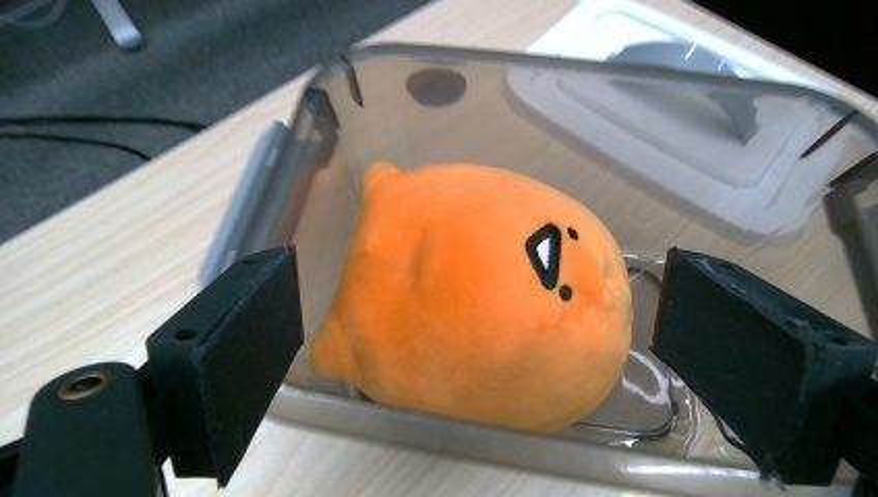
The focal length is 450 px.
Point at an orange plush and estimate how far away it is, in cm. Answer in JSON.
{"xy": [481, 297], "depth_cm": 16.7}
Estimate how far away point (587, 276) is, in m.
0.17
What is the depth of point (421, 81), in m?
0.23
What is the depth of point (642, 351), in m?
0.27
